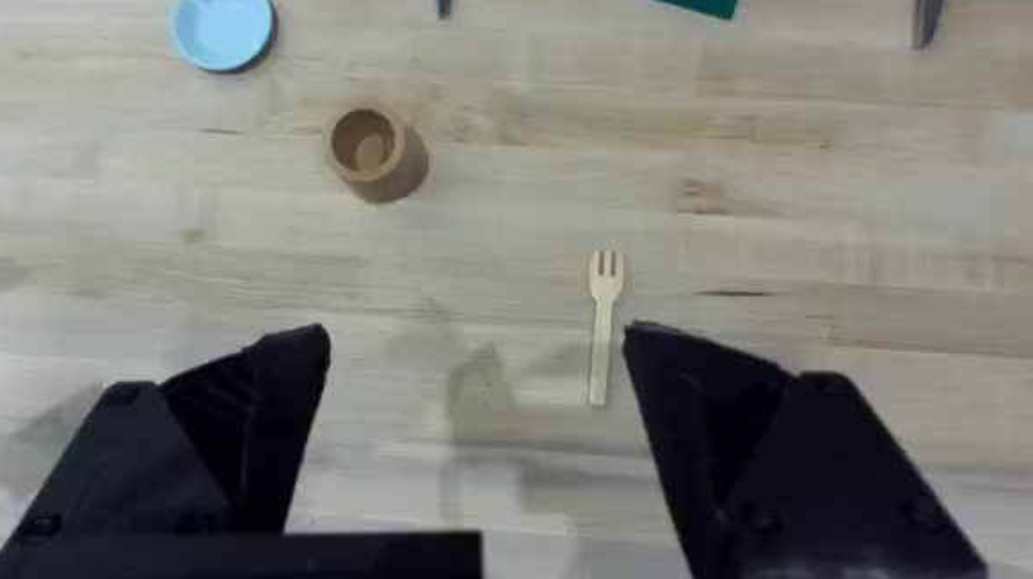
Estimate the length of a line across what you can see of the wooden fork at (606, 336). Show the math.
Physical size: about 10.1 cm
Edges: (606, 251), (606, 389)
Size in the image = 389 - 251 = 138 px
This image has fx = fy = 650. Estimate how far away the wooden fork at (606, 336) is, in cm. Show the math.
Distance = focal length * physical size / size in the image = 650 * 10.1 / 138 = 47.6 cm
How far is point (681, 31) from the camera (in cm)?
49.8
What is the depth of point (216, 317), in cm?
48.7
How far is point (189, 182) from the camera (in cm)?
50.1
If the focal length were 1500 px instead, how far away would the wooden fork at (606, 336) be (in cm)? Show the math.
Distance = focal length * physical size / size in the image = 1500 * 10.1 / 138 = 109.8 cm
